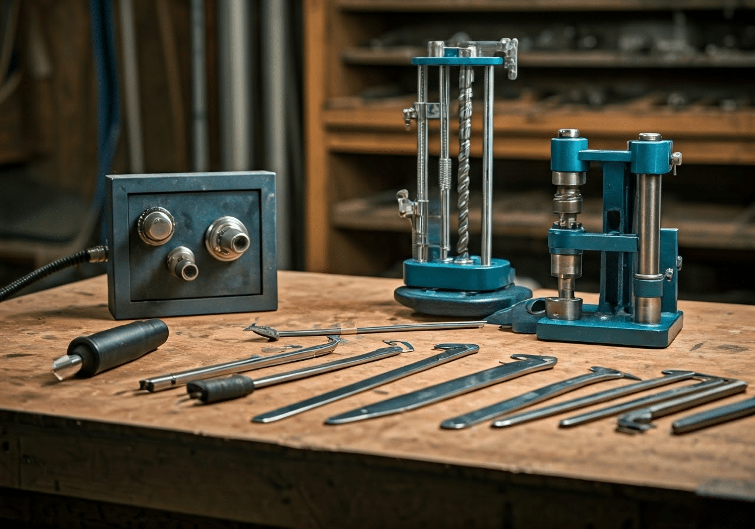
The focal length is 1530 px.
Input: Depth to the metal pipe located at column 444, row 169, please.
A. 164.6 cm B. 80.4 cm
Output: A.
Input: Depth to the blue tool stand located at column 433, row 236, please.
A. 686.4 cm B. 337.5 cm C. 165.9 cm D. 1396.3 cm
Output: C.
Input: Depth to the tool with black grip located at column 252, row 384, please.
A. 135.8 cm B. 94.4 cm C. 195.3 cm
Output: A.
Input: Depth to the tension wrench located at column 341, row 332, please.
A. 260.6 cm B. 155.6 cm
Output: B.
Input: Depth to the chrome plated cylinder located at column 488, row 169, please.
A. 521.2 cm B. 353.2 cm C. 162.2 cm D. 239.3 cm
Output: C.
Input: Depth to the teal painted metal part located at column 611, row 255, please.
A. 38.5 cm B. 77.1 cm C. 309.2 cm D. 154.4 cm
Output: D.
